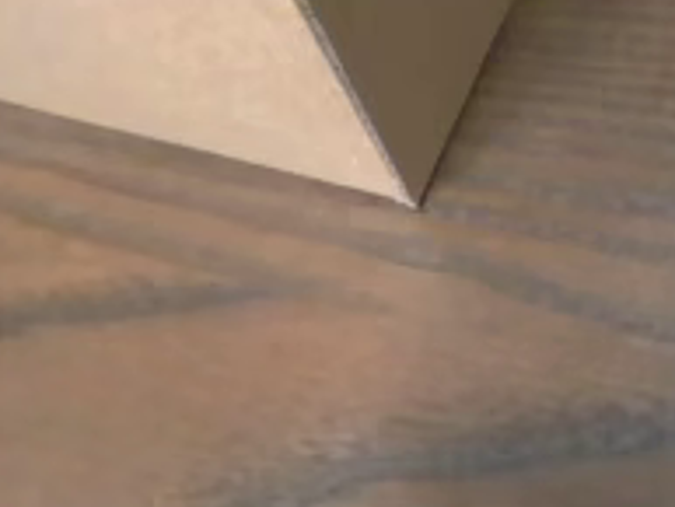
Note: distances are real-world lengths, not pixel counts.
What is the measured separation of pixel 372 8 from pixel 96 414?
0.095m

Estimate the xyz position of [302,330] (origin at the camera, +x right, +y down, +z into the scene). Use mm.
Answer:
(-6, 15, 217)

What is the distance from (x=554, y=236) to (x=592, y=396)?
3.3 cm

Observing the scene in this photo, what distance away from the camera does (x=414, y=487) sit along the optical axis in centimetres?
19.4

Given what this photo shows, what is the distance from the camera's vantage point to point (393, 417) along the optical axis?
20.2cm

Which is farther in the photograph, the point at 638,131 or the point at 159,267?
the point at 159,267

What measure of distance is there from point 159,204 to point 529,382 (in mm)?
91

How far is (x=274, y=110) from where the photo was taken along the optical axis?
208 mm

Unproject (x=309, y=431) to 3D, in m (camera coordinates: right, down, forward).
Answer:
(-0.005, 0.033, 0.206)

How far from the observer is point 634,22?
226 mm

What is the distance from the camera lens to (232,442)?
0.210 meters

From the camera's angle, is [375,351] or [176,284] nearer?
[375,351]

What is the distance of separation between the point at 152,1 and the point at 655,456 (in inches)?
4.40

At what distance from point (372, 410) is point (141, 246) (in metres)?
0.066

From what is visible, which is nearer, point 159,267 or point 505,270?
point 505,270

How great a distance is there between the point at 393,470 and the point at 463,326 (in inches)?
1.15

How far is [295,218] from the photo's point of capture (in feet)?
0.754

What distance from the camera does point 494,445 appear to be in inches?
7.61

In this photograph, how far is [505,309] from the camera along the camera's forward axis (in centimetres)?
20.5

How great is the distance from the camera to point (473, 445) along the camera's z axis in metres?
0.194

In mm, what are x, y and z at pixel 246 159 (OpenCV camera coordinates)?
(-19, -20, 239)
